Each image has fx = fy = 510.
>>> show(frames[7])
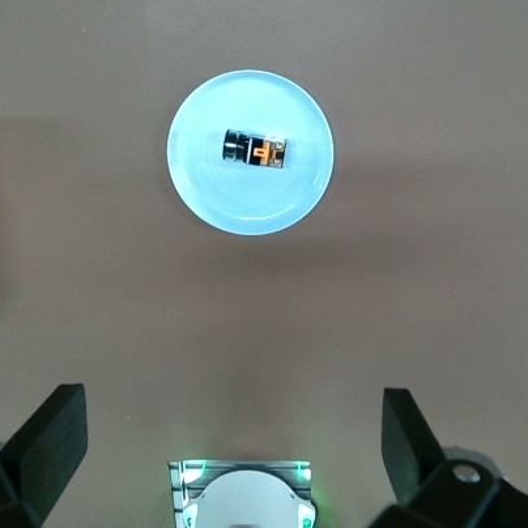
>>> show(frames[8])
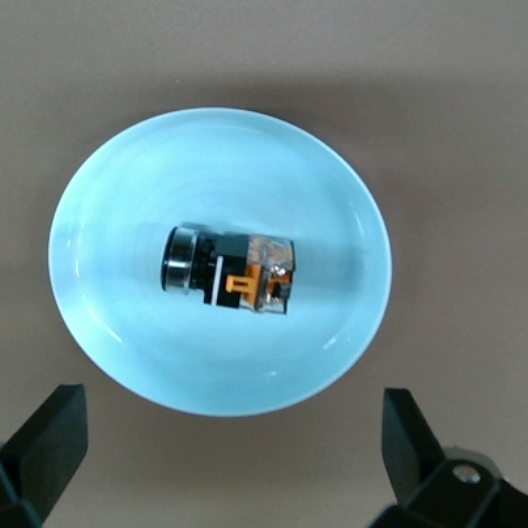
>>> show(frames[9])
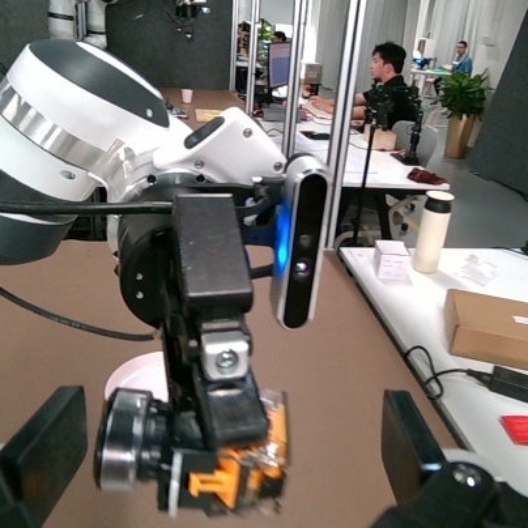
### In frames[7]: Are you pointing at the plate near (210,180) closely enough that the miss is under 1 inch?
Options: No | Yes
No

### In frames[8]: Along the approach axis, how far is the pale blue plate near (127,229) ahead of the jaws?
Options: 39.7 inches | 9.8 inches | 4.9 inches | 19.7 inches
4.9 inches

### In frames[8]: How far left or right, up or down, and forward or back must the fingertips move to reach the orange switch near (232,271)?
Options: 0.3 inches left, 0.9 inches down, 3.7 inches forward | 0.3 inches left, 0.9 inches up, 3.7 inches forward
0.3 inches left, 0.9 inches up, 3.7 inches forward

